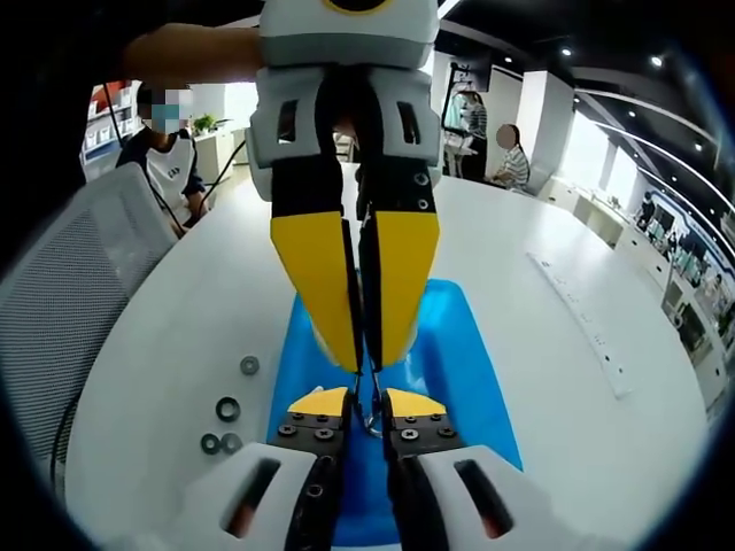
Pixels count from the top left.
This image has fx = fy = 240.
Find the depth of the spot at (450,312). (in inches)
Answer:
approximately 7.1 inches
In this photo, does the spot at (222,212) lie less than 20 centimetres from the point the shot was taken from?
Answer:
nope
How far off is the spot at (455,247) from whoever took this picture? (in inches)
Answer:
approximately 13.3 inches
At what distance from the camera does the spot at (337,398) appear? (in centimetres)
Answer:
approximately 9.5 centimetres
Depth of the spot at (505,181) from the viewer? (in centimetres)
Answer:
approximately 175.2 centimetres
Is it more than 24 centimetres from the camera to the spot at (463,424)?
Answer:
nope
